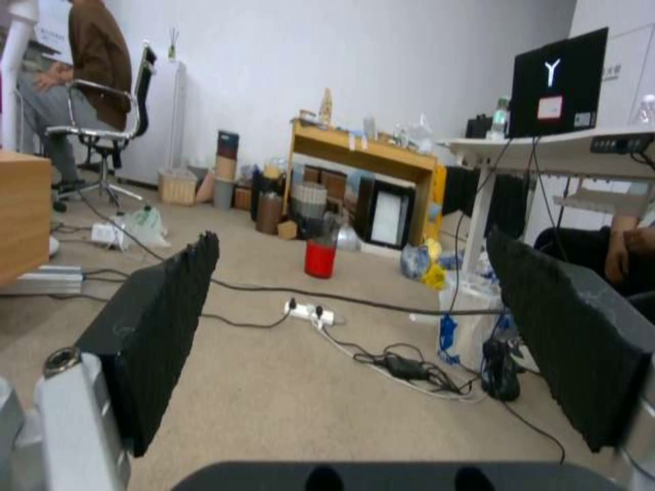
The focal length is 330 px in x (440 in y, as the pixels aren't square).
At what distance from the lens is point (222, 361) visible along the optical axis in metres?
1.048

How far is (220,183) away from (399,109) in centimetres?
213.6

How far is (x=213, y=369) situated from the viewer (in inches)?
39.77

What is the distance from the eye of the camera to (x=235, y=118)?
11.798 ft

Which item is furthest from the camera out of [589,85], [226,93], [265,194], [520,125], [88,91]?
[226,93]

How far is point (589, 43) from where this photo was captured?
1074 millimetres

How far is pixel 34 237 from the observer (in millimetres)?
936

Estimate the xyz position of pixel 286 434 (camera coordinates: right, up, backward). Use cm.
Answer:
(-10.7, -37.0, -84.5)

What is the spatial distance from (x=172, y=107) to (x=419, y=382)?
3048 mm

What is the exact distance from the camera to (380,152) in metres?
2.974

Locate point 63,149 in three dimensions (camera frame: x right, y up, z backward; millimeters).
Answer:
(-1748, 462, -2163)

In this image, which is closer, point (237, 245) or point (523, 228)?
point (237, 245)

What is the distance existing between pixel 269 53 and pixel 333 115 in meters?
0.849

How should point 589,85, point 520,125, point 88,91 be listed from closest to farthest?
1. point 589,85
2. point 520,125
3. point 88,91

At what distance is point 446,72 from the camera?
3916 mm

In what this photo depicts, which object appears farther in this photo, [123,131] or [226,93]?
[226,93]

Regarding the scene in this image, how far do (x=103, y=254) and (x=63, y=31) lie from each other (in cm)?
249.6

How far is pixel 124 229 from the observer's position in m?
1.765

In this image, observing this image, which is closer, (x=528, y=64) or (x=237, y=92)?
(x=528, y=64)

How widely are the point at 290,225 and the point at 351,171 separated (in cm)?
124.1

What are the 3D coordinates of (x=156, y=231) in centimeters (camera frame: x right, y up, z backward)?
(-100.8, 4.8, -192.9)

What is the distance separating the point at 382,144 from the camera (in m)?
2.973

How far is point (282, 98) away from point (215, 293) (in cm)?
254.7
